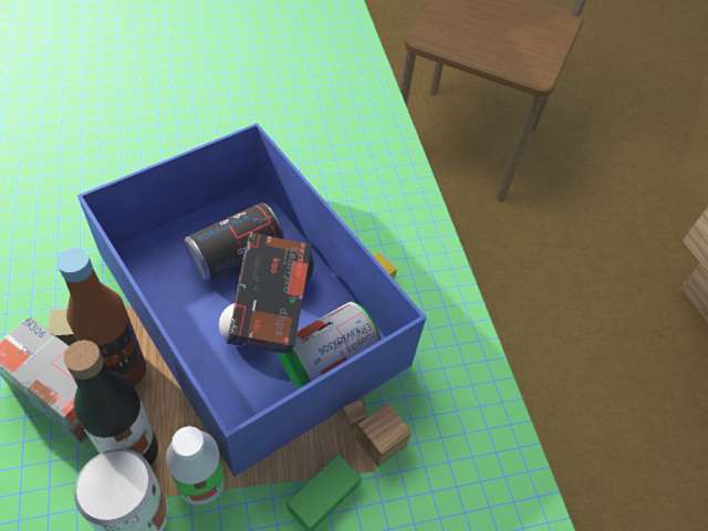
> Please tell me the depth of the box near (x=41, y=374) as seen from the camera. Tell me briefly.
The depth of the box near (x=41, y=374) is 29 inches.
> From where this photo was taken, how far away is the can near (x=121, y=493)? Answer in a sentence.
The distance from the camera to the can near (x=121, y=493) comes out to 25 inches.
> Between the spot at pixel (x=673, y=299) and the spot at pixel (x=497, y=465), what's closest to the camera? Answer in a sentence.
For the spot at pixel (x=673, y=299) versus the spot at pixel (x=497, y=465), closer to the camera is the spot at pixel (x=497, y=465).
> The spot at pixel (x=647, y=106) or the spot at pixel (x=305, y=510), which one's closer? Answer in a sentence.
In the depth comparison of the spot at pixel (x=305, y=510) and the spot at pixel (x=647, y=106), the closer one is the spot at pixel (x=305, y=510).
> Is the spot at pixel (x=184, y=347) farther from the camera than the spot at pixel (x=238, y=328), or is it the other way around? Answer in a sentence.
In terms of distance to the camera, between the spot at pixel (x=184, y=347) and the spot at pixel (x=238, y=328) the larger belongs to the spot at pixel (x=184, y=347).
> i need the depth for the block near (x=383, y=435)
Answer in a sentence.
The block near (x=383, y=435) appears at a camera distance of 30 inches.
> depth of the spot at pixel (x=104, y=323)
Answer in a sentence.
The spot at pixel (x=104, y=323) lies at roughly 28 inches from the camera.
